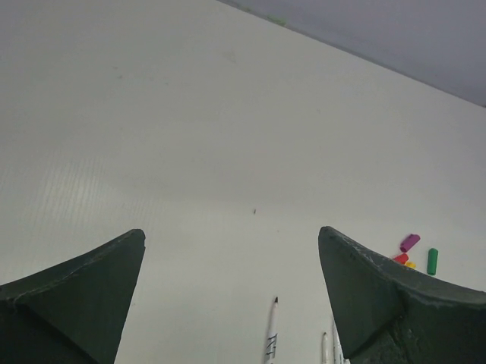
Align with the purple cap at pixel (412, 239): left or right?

Right

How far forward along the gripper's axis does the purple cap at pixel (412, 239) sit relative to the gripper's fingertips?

16.2 centimetres

